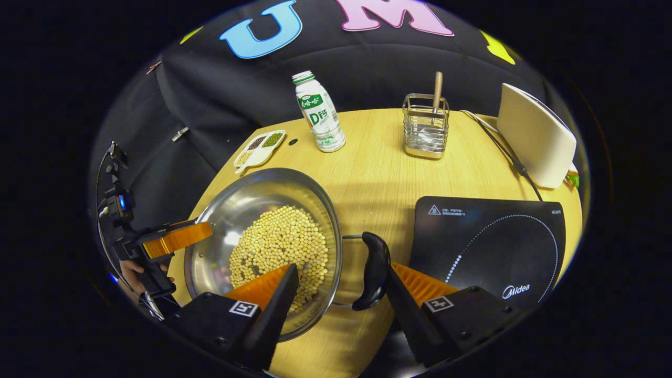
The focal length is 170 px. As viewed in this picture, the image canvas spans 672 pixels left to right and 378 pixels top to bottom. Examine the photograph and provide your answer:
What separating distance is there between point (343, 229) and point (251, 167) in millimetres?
348

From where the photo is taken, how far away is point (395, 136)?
1.138 ft

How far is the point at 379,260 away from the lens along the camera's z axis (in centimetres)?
12.8

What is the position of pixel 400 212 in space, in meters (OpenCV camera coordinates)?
(0.093, 0.032, 0.233)

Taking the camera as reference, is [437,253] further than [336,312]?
No

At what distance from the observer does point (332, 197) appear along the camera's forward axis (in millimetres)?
289

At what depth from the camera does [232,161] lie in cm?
51.1

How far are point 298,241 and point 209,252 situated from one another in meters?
0.175

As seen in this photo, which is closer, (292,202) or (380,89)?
(292,202)

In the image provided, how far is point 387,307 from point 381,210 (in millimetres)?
157

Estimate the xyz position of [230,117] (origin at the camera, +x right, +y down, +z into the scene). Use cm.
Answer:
(-45.8, -37.1, 54.9)

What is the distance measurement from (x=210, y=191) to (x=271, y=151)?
282mm

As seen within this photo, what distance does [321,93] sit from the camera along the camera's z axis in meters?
0.259

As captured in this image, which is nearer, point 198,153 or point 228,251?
point 228,251

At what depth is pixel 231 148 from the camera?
68.2 centimetres

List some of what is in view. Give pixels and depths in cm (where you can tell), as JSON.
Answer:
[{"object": "white toaster", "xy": [535, 139]}, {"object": "black induction cooktop", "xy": [493, 241]}, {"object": "white drink bottle", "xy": [317, 113], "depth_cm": 28.5}, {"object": "pot", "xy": [247, 197], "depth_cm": 26.3}, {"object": "wooden utensil", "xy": [438, 91], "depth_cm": 22.2}]

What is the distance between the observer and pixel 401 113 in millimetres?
409

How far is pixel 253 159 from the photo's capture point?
427mm
